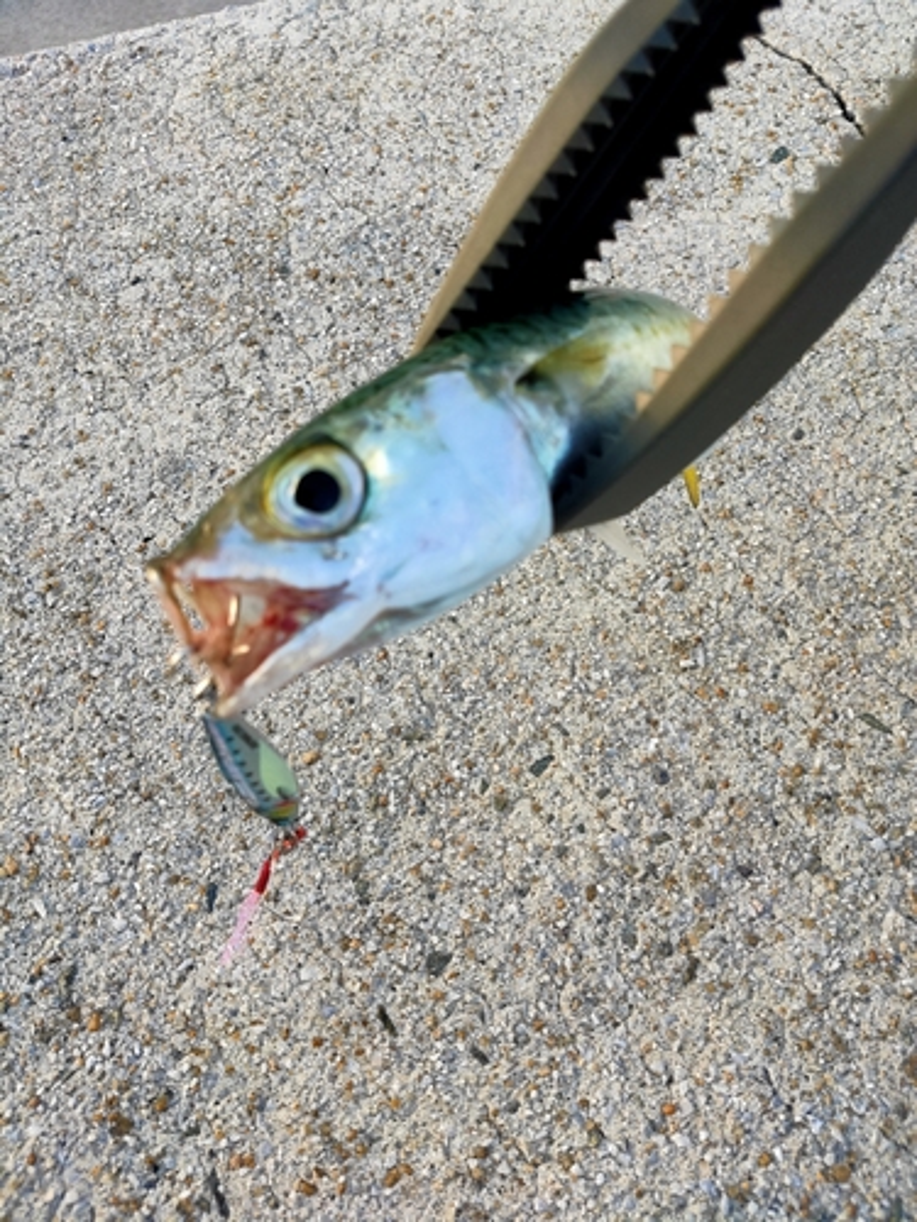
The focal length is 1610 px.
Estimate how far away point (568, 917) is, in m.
0.42
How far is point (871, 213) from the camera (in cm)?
24.9
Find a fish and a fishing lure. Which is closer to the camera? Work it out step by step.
Fish: pixel (412, 490), depth ≈ 25.1 cm
Fishing lure: pixel (262, 800), depth ≈ 29.4 cm
Depths: 25.1 < 29.4
Closer to the camera: fish
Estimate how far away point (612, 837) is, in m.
0.43
